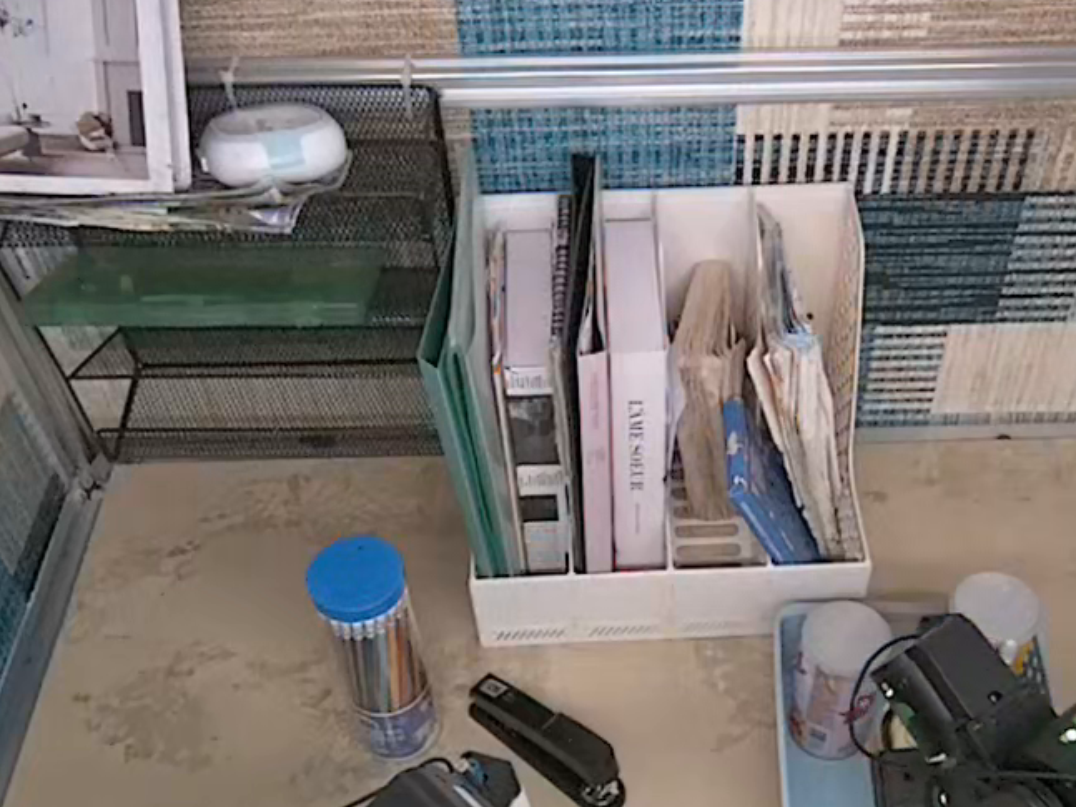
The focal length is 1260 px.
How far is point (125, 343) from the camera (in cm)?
115.0
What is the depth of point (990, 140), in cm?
103.7
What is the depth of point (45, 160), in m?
0.827
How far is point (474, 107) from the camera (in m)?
1.008
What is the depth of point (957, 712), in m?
0.673
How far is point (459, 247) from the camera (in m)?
0.894
